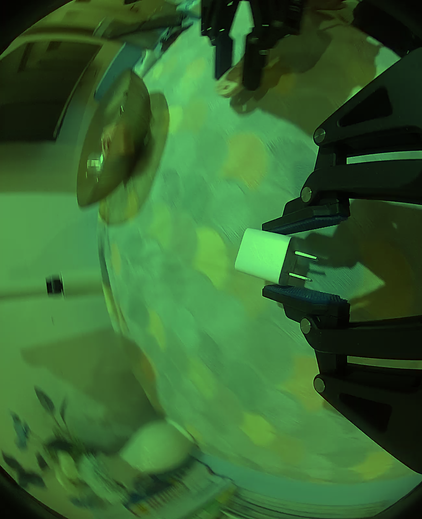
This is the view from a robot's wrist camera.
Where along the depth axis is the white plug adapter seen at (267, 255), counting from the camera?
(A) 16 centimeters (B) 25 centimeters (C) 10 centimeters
(C) 10 centimeters
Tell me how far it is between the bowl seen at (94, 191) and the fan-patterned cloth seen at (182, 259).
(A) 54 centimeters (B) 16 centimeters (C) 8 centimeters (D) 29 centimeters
(B) 16 centimeters
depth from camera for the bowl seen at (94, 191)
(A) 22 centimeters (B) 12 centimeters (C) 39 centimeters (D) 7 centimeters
(A) 22 centimeters
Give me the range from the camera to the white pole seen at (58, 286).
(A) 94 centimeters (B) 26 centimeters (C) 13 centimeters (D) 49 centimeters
(B) 26 centimeters
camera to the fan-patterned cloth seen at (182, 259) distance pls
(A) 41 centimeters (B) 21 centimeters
(B) 21 centimeters
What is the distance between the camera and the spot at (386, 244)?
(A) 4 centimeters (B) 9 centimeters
(B) 9 centimeters
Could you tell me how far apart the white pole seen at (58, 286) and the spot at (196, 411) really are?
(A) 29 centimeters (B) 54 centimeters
(A) 29 centimeters
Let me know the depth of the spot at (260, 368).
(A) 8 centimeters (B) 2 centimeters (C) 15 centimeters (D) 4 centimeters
(C) 15 centimeters
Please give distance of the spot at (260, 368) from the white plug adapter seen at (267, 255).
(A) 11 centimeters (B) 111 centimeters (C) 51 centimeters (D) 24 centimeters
(A) 11 centimeters
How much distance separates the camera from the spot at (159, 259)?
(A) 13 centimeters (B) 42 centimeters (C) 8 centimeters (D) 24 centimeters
(D) 24 centimeters
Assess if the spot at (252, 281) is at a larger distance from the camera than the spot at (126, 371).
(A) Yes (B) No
(B) No
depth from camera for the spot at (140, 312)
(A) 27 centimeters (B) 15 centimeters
(A) 27 centimeters
